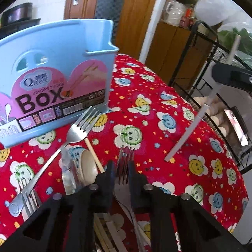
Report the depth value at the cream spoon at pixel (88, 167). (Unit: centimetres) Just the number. 11.9
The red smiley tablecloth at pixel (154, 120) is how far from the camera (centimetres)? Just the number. 18.0
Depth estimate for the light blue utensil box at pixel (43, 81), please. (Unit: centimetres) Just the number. 8.8
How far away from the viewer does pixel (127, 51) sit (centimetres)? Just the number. 116.4
